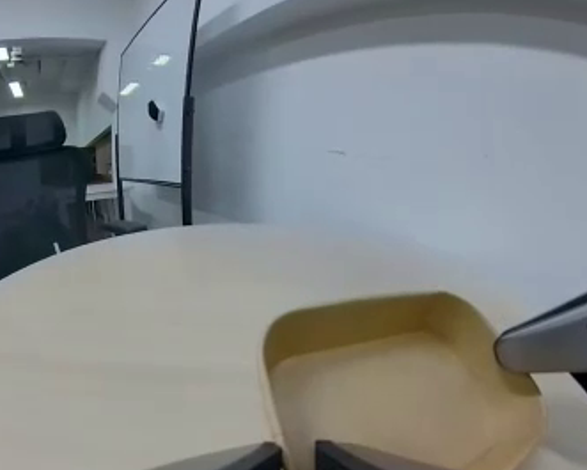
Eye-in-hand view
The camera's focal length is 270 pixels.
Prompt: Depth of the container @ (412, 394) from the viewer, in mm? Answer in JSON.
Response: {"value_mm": 137}

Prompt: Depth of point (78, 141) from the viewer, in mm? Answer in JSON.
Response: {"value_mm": 4792}

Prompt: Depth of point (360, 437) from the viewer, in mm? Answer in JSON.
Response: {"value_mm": 117}

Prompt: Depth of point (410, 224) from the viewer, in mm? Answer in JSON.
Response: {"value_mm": 747}

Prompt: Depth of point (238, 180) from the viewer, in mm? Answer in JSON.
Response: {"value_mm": 1322}

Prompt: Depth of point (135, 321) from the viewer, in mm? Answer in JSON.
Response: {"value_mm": 249}

